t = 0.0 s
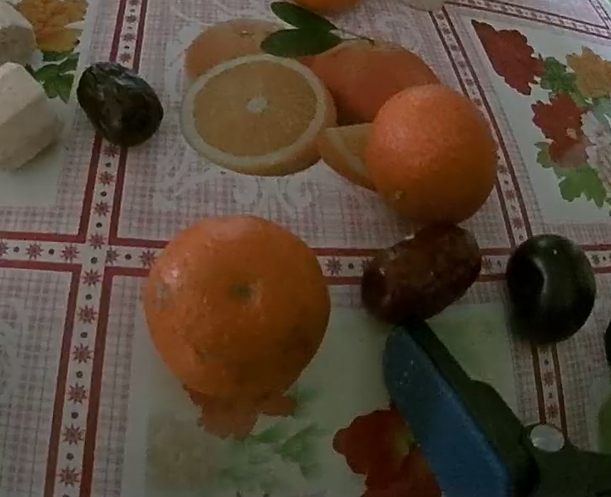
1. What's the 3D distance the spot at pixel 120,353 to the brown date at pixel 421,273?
~71 millimeters
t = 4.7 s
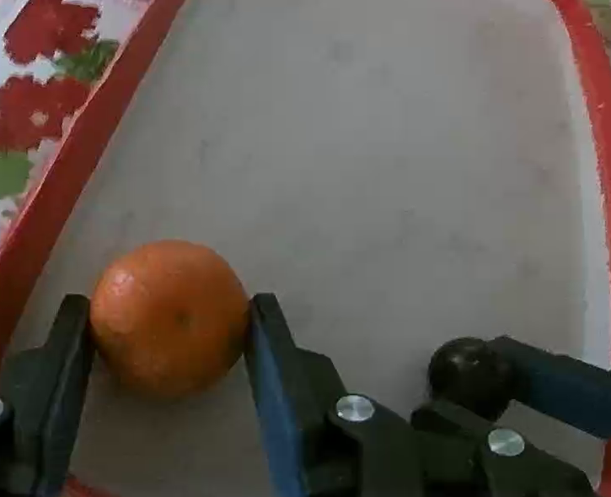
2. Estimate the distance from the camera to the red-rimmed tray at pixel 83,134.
~121 millimeters
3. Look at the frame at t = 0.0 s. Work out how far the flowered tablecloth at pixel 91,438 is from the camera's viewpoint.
~100 millimeters
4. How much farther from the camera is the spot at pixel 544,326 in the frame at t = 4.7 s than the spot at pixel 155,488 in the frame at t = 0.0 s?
84 millimeters
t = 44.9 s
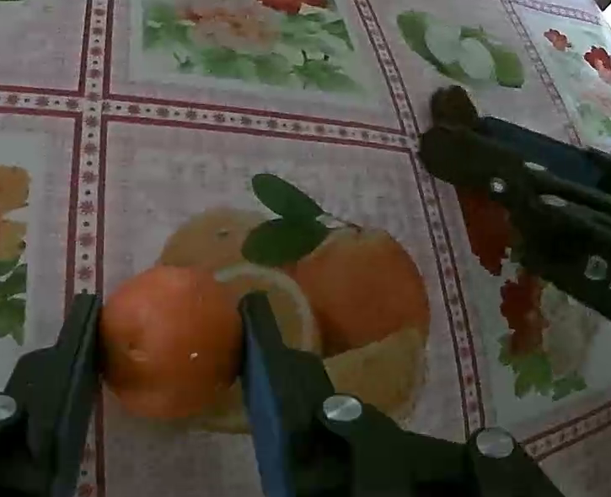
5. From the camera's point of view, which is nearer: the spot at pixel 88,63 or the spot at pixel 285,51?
the spot at pixel 88,63
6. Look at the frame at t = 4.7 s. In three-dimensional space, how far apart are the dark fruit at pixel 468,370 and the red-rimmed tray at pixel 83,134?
~122 millimeters
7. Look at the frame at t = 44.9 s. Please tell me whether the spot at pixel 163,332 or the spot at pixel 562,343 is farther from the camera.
the spot at pixel 562,343
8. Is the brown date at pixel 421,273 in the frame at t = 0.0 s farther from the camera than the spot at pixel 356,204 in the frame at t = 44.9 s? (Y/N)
N
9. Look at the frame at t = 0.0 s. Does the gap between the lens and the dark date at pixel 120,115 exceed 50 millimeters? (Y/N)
Y
